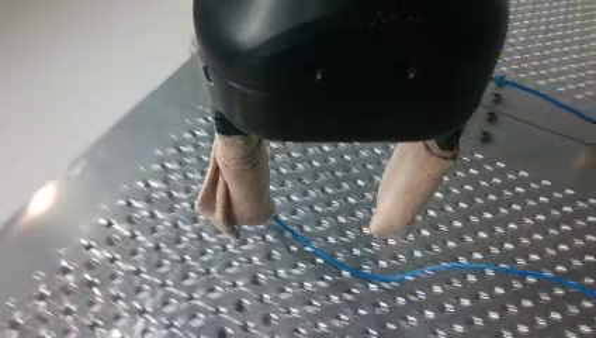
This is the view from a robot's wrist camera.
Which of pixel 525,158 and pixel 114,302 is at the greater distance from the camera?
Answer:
pixel 525,158
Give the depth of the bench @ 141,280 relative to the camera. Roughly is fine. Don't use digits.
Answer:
twenty-eight centimetres
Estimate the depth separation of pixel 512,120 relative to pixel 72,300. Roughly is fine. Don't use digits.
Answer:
fourteen centimetres
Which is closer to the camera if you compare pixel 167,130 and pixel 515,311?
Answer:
pixel 515,311
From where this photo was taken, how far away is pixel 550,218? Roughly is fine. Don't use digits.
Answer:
thirty-four centimetres
